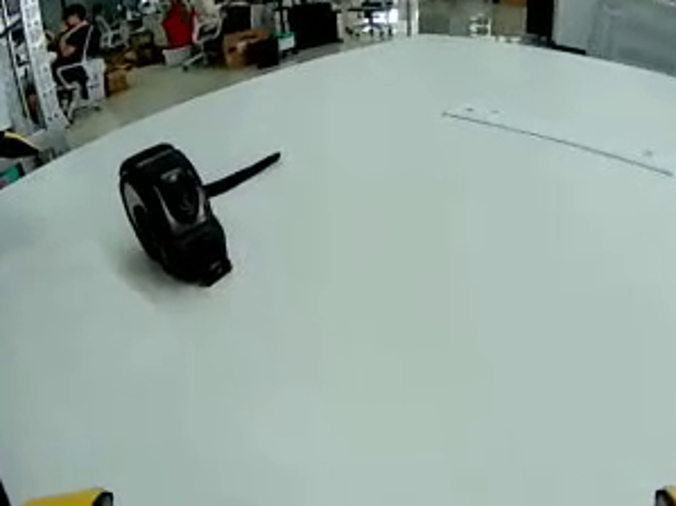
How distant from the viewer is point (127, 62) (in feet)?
16.507

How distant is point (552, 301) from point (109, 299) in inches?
11.94

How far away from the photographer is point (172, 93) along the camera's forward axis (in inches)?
152.80

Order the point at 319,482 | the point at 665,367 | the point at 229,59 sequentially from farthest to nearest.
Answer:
the point at 229,59, the point at 665,367, the point at 319,482

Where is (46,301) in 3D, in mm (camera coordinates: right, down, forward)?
(-235, 36, 331)

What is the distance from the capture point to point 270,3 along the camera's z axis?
455.2 centimetres

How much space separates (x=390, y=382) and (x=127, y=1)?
6.762 meters

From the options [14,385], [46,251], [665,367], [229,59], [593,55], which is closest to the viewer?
[665,367]

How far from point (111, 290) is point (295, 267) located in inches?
5.60

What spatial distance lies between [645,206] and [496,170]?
14.4cm

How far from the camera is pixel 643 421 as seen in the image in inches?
7.42

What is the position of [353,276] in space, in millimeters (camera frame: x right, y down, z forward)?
(10, 15, 312)

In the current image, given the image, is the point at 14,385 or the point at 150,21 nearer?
the point at 14,385

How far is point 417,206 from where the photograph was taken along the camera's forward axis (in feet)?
1.253

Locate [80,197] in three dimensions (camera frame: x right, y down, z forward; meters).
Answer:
(-0.298, -0.065, 0.493)

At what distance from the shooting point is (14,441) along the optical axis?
0.218m

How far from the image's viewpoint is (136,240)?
39.0cm

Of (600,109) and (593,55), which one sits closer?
(600,109)

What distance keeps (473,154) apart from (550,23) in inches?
222.57

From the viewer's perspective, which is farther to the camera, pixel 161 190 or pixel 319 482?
pixel 161 190

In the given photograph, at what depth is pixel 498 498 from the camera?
0.566ft

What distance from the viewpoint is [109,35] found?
4915 millimetres

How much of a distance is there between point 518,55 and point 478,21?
16.083ft
